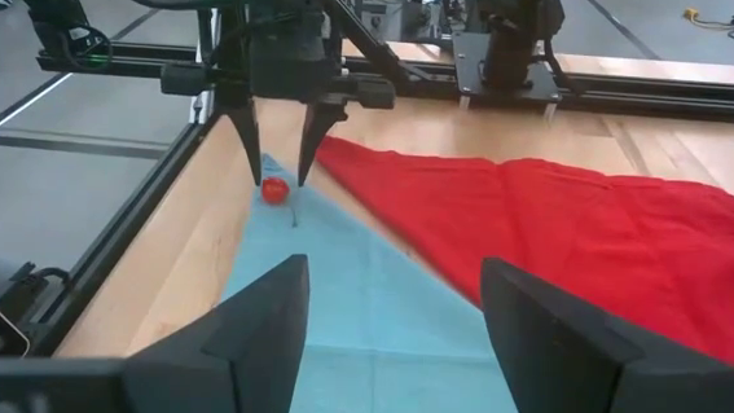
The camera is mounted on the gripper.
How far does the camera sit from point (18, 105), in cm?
210.5
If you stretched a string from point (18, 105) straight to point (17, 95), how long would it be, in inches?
5.3
